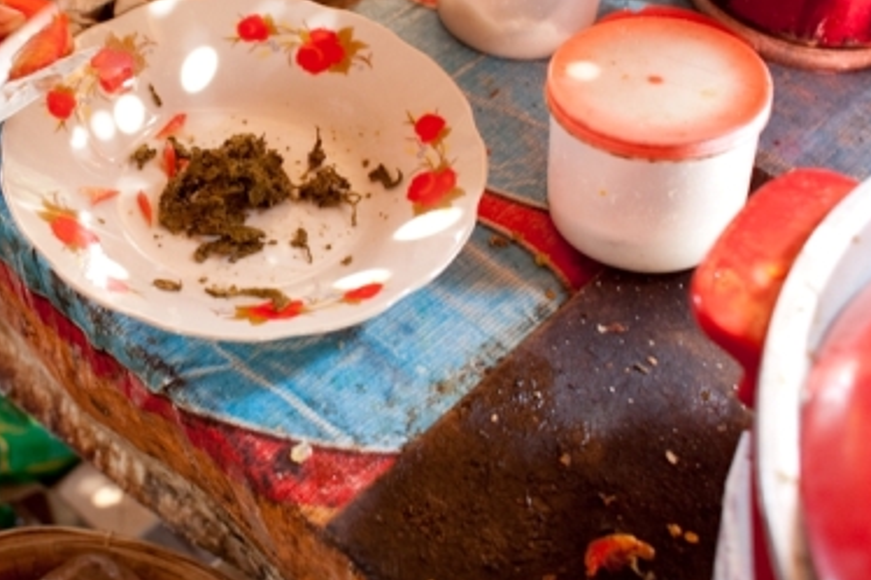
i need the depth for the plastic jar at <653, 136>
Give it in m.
0.622 m
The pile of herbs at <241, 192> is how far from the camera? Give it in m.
0.710 m
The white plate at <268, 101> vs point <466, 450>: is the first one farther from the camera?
yes
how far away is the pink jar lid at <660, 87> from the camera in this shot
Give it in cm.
64.4 cm
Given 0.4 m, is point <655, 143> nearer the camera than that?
no
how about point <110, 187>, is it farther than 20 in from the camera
yes
